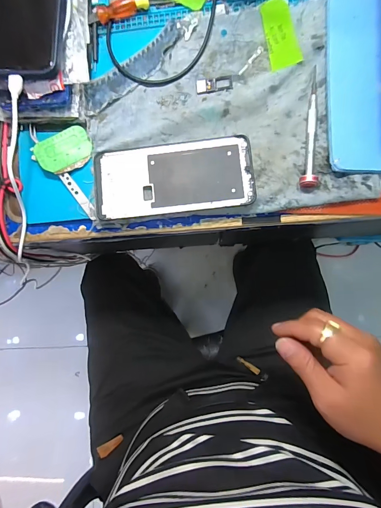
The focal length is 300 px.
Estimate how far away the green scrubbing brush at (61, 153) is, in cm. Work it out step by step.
Edge pixels: (38, 164), (90, 140)
Physical size across the line of sight ≈ 6.0 cm
Apparent size = √((90 − 38)² + (164 − 140)²) = 57 px
Depth = focal length × physical size ÷ apparent size = 300 × 6.0 ÷ 57 = 31.6 cm
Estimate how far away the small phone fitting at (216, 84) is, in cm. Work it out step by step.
Edge pixels: (196, 88), (233, 82)
Physical size across the line of sight ≈ 3.9 cm
Apparent size = √((233 − 196)² + (88 − 82)²) = 37 px
Depth = focal length × physical size ÷ apparent size = 300 × 3.9 ÷ 37 = 31.6 cm
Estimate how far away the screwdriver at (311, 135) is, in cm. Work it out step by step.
Edge pixels: (314, 67), (313, 188)
Physical size across the line of sight ≈ 12.0 cm
Apparent size = √((314 − 313)² + (188 − 67)²) = 121 px
Depth = focal length × physical size ÷ apparent size = 300 × 12.0 ÷ 121 = 29.8 cm
